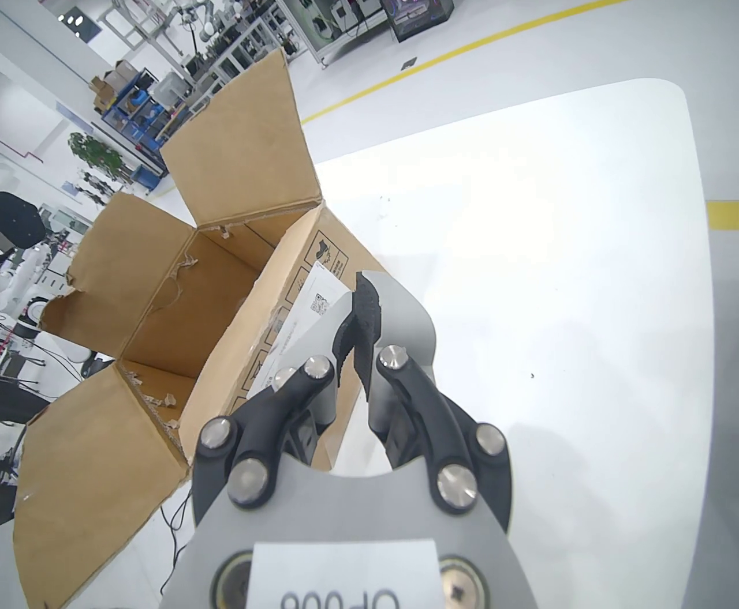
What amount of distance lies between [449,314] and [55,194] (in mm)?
7361

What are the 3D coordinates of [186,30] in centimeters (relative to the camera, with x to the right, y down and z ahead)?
(-263.4, -414.2, 397.7)

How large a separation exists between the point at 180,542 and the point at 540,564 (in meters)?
1.586

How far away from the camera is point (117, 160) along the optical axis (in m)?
4.777

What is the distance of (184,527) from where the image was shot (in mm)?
1158

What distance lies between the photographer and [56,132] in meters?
4.338

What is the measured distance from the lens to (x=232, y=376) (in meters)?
0.217

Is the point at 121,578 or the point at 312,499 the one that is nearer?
the point at 312,499

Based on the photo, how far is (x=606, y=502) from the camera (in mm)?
169

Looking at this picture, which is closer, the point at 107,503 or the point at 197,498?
the point at 197,498

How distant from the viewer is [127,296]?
346 mm

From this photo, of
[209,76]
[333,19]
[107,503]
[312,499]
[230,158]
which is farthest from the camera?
[209,76]

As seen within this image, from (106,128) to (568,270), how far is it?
263.28 inches

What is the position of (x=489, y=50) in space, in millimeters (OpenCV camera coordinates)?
(792, -1457, 1529)

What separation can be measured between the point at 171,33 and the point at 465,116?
5.539 m

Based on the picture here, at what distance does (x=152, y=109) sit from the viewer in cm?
445.4

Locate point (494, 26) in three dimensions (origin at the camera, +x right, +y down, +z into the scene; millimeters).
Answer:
(885, -1719, 1611)

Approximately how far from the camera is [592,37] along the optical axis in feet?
3.721

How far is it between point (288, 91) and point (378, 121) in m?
1.931

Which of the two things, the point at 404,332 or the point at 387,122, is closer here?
the point at 404,332

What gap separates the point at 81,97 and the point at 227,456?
22.157 feet

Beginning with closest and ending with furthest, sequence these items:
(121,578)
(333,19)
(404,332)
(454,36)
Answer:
(404,332), (121,578), (454,36), (333,19)

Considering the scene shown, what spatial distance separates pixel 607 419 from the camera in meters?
0.190
